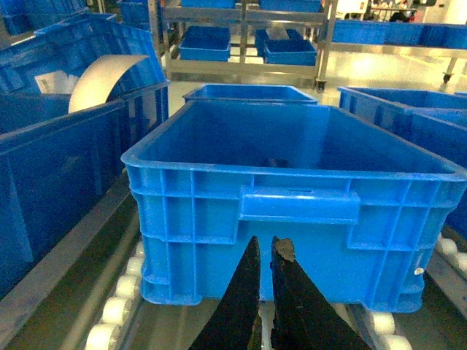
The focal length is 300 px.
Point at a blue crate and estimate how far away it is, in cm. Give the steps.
Position in the image: (362, 200)
Edge pixels: (136, 200), (450, 211)
Size in pixels = √((450 − 136)² + (211 − 200)²) = 314 px
Physical size ≈ 29.0 cm
Depth = focal length × physical size / size in pixels = 300 × 29.0 / 314 = 27.7 cm
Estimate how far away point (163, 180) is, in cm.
25.1
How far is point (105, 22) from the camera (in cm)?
67.1
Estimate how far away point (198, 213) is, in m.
0.271
